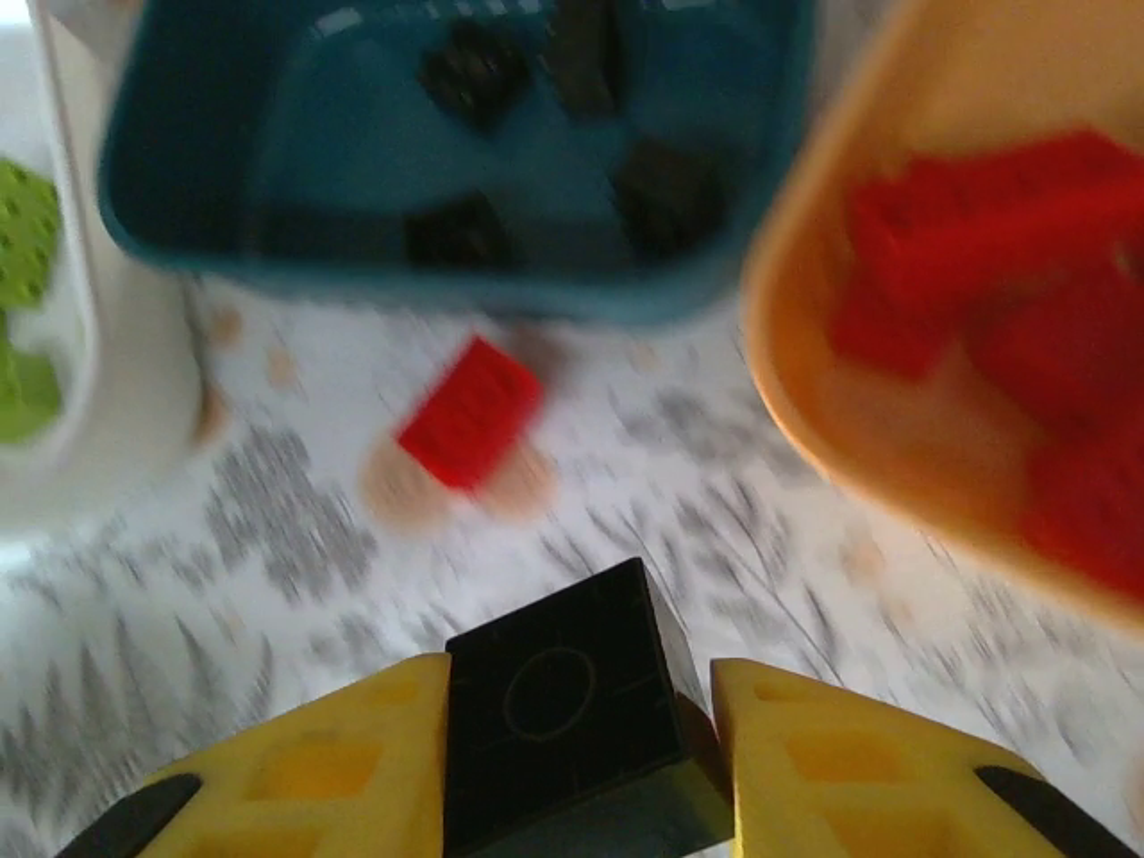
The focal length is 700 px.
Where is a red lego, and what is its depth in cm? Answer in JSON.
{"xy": [471, 420], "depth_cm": 23.7}
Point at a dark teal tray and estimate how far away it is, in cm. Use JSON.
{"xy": [276, 133], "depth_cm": 30.9}
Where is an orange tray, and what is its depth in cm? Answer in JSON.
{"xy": [958, 75], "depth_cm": 23.3}
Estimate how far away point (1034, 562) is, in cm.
14.9
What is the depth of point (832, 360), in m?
0.23
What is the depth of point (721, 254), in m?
0.18
